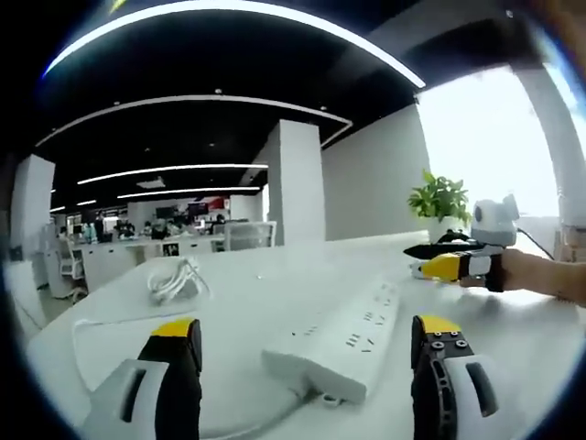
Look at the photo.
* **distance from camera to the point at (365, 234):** 113.0 inches
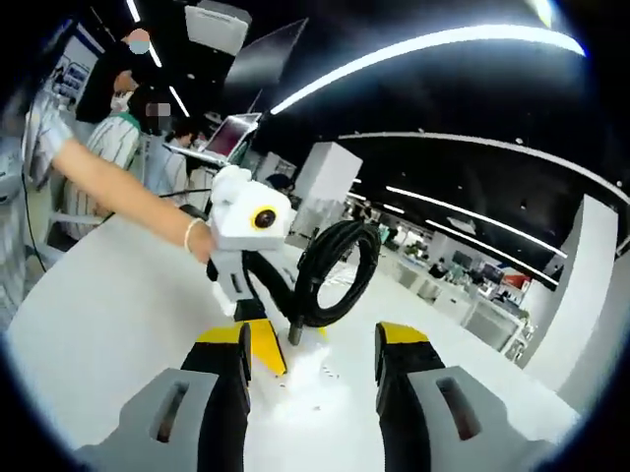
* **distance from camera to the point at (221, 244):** 7.5 inches
